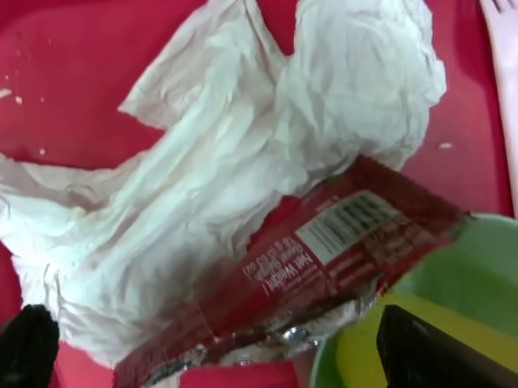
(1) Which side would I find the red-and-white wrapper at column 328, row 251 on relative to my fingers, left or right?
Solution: right
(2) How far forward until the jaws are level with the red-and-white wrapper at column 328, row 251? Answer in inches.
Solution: approx. 1.0in
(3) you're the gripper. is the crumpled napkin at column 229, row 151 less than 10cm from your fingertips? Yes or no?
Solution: yes
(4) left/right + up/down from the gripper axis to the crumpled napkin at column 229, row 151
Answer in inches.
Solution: right: 0.2in, then up: 1.2in
